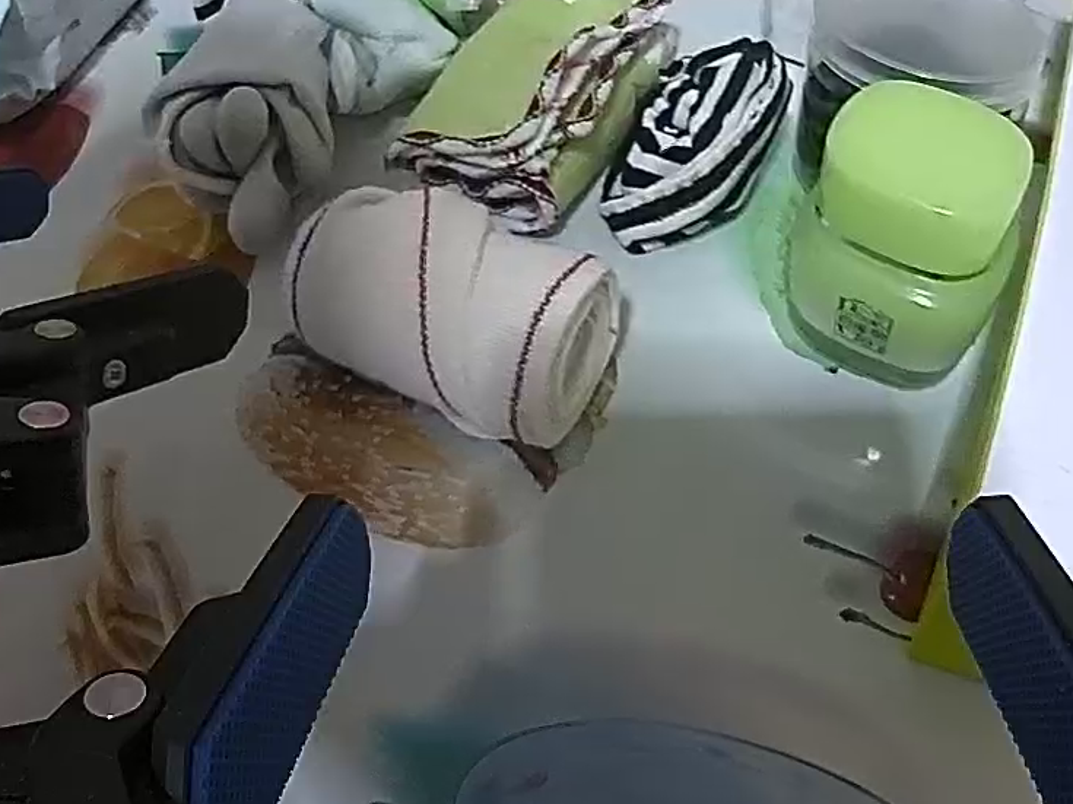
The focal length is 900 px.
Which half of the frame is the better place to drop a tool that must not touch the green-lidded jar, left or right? left
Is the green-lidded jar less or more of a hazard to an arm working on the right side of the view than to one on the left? more
